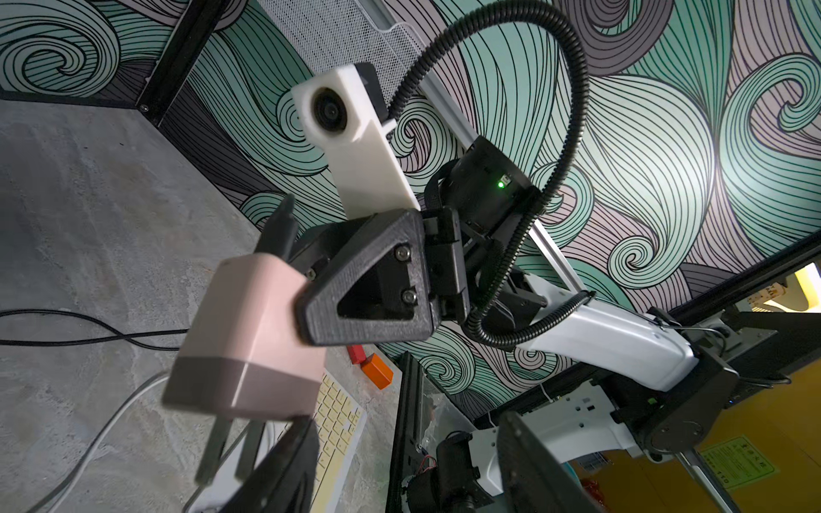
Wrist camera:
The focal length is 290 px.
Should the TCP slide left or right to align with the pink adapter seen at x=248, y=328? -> The answer is left.
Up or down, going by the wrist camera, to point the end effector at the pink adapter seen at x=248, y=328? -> Up, in the camera frame.
